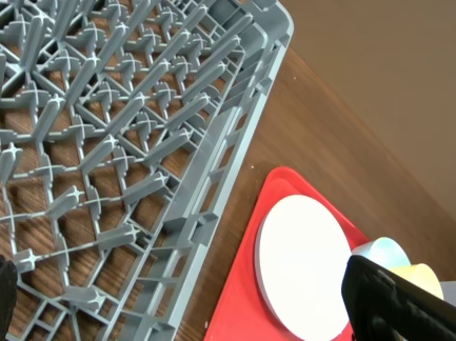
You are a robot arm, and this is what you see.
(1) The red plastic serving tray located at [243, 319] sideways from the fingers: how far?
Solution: Probably 7 centimeters right.
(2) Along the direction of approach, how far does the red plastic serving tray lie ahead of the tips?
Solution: Around 20 centimeters forward.
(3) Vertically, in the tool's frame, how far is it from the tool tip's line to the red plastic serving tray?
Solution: 27 centimeters down.
